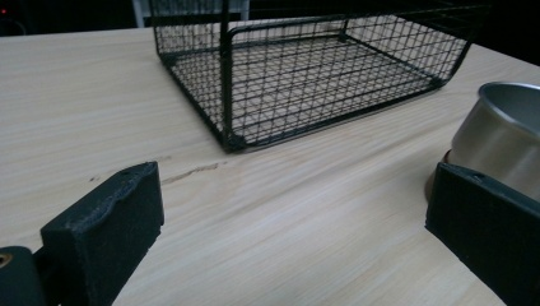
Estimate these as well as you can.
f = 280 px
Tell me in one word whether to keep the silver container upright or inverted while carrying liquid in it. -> Upright
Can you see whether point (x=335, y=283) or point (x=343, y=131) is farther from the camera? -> Point (x=343, y=131).
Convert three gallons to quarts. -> 12 quarts
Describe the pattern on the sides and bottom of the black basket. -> The basket has a grid pattern of thin crossing wires.
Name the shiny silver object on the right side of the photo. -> A metal cup
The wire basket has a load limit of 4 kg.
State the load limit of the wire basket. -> The load limit of the wire basket is 4 kg.
